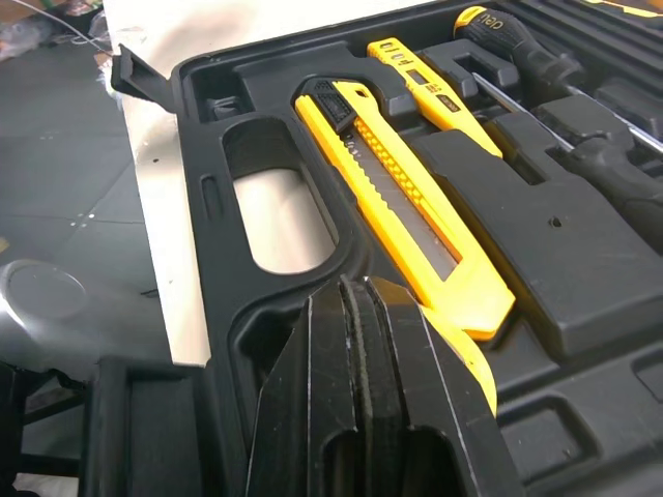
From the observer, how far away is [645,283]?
0.377 feet

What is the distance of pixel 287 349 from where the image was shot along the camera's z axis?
0.069 metres

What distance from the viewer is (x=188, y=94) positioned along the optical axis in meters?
0.219

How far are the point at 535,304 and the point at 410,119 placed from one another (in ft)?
0.389

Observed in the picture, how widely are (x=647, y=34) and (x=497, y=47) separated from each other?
0.070 m

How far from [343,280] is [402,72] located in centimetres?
17.0

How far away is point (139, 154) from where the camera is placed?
0.242 metres

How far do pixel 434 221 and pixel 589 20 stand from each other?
0.566ft

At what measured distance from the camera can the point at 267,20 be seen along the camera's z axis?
349mm

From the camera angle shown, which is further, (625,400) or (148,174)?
(148,174)

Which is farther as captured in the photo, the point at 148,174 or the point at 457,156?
the point at 148,174

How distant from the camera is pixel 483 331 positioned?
112mm

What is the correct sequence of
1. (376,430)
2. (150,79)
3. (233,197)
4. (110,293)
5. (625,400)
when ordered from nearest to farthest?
(376,430), (625,400), (233,197), (150,79), (110,293)

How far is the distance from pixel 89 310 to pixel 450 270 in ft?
1.187

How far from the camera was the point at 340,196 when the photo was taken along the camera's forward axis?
146 mm

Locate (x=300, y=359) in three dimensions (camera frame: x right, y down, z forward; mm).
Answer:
(-5, 18, 66)

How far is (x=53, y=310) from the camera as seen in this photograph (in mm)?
349

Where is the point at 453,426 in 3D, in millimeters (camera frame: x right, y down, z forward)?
(17, 25, 56)

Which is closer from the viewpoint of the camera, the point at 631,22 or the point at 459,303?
the point at 459,303

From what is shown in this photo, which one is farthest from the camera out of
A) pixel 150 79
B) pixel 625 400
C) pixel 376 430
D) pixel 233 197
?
pixel 150 79

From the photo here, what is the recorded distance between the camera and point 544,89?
20.2 centimetres

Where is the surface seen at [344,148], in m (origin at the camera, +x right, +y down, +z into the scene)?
(0.006, -0.043, 0.177)

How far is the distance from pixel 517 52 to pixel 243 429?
0.747ft
